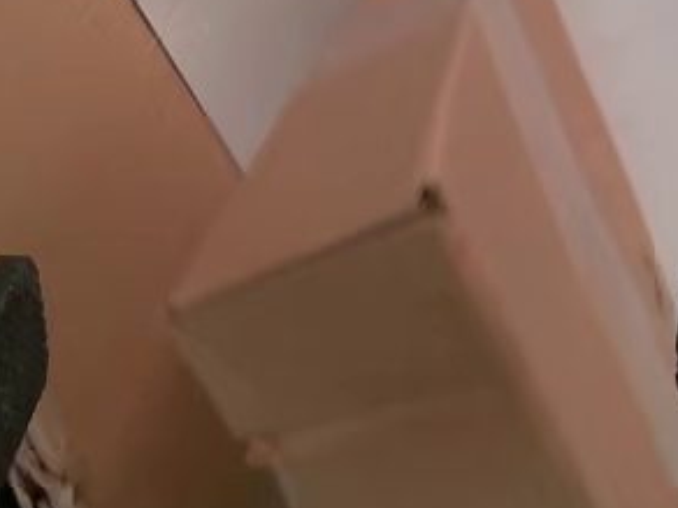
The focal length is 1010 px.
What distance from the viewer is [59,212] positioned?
1.020ft

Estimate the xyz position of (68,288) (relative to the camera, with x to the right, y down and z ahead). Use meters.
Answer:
(-0.081, 0.010, 0.301)

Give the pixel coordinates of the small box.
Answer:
(453, 344)

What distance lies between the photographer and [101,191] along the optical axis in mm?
337

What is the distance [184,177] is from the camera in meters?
0.395

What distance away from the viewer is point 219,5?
405 millimetres

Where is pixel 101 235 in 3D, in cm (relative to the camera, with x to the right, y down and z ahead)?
(-7.8, -0.6, 32.7)

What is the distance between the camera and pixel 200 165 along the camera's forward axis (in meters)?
0.409

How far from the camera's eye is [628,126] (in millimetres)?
421

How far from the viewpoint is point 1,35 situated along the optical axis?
31.8cm

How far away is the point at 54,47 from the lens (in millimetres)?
343
